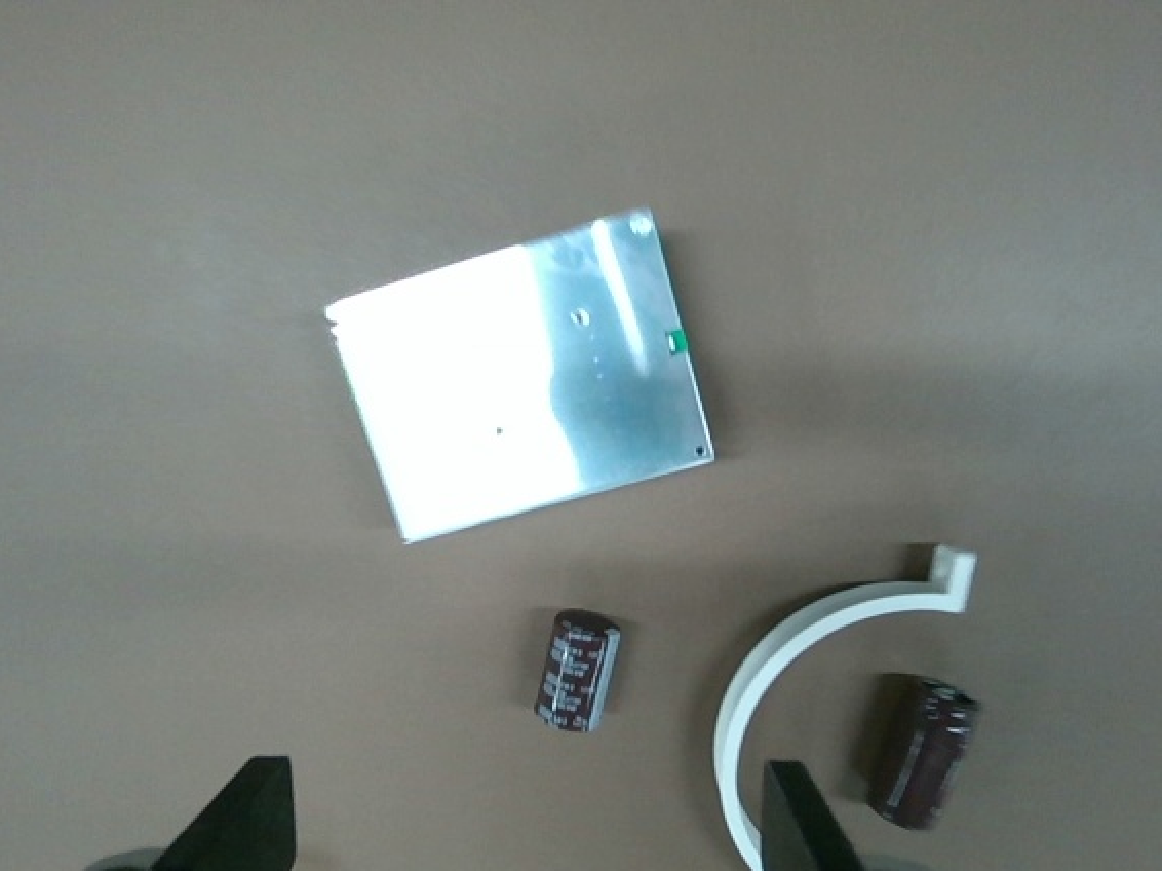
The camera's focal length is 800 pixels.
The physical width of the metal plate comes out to 13 cm.
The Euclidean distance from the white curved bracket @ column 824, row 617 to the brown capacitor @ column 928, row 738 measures 7 cm.
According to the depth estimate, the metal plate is 31 cm from the camera.
